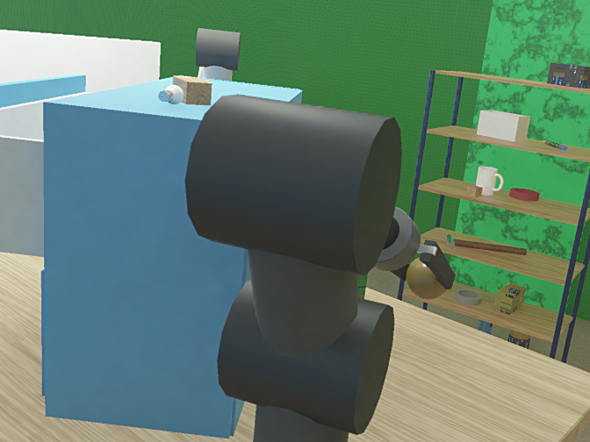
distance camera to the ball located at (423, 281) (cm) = 95.6
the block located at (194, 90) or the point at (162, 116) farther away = block located at (194, 90)
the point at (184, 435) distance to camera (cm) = 71.8
